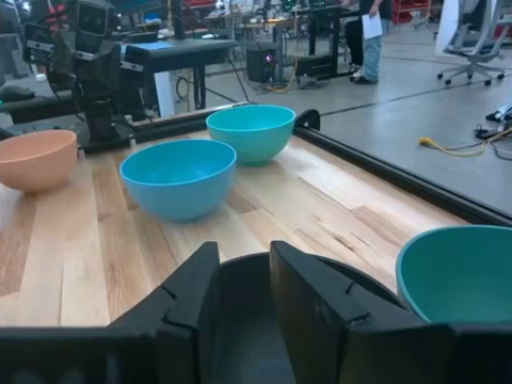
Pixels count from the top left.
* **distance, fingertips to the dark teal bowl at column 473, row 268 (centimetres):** 26.3
